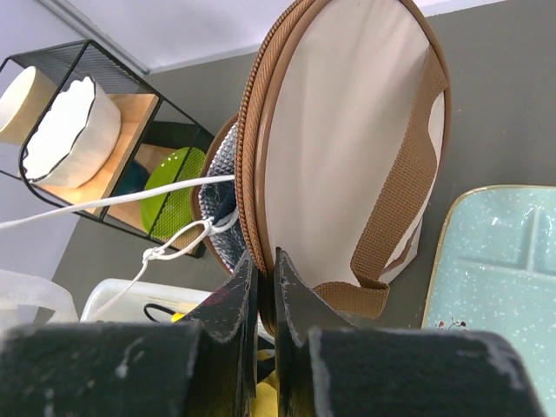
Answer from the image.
Prompt: Point (16, 29) to the bag at (347, 130), how far?
Response: 31.0 inches.

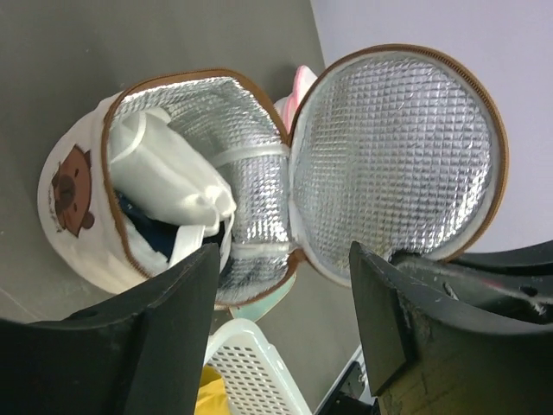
Prompt: Point (412, 149) to the white cloth at (168, 173), how far?
Response: 6.6 inches.

